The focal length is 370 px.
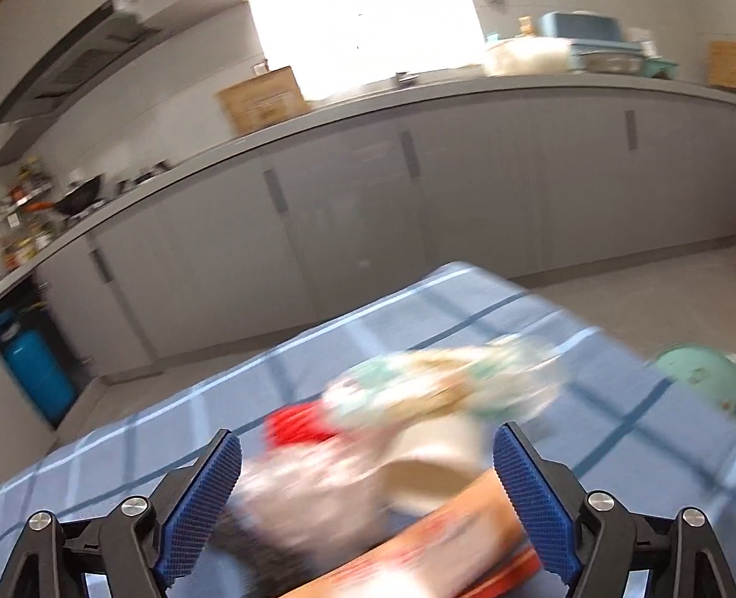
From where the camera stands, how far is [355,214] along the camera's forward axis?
3.790 ft

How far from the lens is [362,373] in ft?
0.829

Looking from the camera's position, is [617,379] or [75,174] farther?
[75,174]

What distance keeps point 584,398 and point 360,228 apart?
3.242 feet

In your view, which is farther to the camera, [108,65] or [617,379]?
[108,65]

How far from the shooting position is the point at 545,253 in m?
1.211

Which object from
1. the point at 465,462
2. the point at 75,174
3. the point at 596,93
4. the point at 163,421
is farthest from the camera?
the point at 75,174

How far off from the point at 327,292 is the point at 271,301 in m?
0.208

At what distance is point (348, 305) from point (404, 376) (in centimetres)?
108.6

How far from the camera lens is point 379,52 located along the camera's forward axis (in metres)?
1.318

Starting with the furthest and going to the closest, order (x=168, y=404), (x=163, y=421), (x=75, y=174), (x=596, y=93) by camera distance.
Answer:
(x=75, y=174), (x=596, y=93), (x=168, y=404), (x=163, y=421)

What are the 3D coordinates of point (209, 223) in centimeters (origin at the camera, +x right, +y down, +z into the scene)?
(-53.8, -26.8, 116.0)

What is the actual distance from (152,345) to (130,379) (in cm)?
32.3

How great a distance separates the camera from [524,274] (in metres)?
1.256

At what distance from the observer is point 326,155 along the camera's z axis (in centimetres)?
106.3

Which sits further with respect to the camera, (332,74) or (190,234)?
(332,74)

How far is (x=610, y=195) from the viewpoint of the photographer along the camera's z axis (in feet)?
3.569

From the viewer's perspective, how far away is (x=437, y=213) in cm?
115.4

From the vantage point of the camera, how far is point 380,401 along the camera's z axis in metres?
0.224

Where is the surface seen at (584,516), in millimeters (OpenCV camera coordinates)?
(49, 47, 61)

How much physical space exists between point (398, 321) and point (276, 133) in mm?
854

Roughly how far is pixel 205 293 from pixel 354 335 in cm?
104.5

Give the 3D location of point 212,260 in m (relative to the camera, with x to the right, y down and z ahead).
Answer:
(-0.551, -0.145, 1.226)
